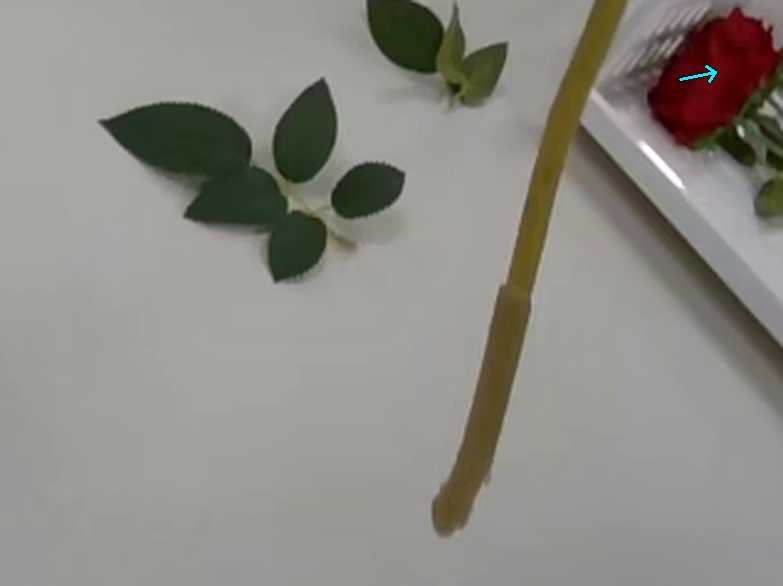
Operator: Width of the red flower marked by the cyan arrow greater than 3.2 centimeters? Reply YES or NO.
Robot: YES
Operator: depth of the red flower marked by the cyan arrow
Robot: Approx. 72.0 centimeters
